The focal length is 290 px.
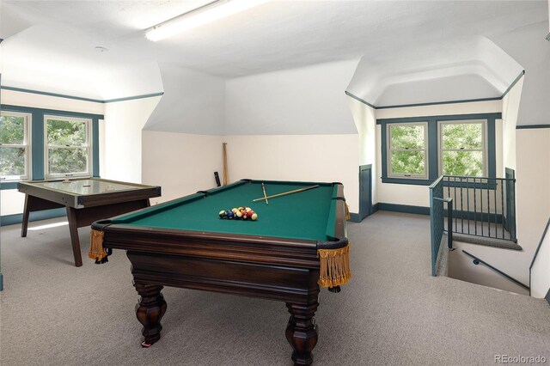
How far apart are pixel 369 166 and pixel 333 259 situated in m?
4.92

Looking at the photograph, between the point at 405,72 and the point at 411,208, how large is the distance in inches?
107

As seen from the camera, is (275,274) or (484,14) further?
(484,14)

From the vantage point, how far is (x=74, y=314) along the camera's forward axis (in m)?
2.27

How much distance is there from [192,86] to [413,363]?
4.96m

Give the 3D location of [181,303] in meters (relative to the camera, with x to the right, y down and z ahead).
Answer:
(-0.78, 1.00, 2.43)

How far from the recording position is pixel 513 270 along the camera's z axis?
153 inches

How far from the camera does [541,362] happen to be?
68.7 inches

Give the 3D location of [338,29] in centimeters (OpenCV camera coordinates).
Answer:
(71, -174, 331)

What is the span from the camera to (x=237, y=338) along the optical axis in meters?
1.98

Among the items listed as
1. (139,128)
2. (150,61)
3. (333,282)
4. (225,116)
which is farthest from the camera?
(225,116)

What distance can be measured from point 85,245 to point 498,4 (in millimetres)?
5434

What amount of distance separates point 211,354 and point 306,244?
1042mm

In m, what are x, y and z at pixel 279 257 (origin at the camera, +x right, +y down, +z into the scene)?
(0.02, 0.37, 1.44)

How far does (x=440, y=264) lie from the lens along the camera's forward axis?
3.31 meters

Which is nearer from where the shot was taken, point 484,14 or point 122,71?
point 484,14

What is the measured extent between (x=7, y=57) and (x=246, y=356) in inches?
204

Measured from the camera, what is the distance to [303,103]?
17.4 feet

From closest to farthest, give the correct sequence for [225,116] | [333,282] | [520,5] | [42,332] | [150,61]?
1. [333,282]
2. [42,332]
3. [520,5]
4. [150,61]
5. [225,116]

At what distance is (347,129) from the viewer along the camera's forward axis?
5.27 metres

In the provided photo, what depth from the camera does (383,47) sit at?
390 cm

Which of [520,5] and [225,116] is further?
[225,116]

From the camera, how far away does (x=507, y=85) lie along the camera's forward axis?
4.42m
